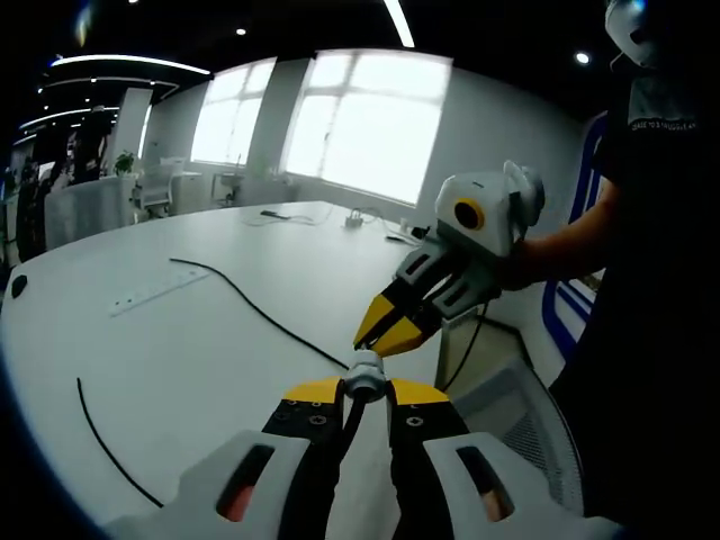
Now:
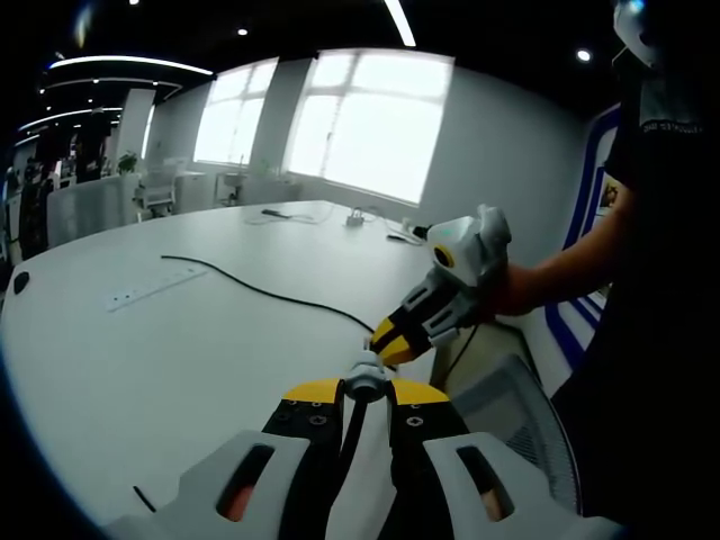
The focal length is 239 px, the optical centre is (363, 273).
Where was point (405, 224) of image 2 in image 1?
[403, 225]
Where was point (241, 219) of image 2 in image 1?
[239, 221]
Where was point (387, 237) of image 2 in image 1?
[386, 238]
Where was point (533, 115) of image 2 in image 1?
[531, 116]
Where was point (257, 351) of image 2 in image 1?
[260, 355]
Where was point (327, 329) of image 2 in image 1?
[330, 332]
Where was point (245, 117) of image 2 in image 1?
[243, 117]
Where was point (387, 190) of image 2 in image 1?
[385, 191]
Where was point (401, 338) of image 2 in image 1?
moved
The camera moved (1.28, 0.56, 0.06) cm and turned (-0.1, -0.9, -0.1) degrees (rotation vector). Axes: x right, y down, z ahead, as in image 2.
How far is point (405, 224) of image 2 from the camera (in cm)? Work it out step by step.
In image 1: (403, 225)
Lens distortion: small
With the camera's turn undone = (403, 225) rotated by (0.1, 0.9, 0.1) degrees = (407, 225)
Parallax in x = 407 - 405 = 2 px, too small to triangulate
Estimated depth ≈ 169.9 cm
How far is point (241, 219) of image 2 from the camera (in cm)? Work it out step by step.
In image 1: (239, 221)
Lens distortion: too large to triangulate
Estimated depth ≈ 102.3 cm
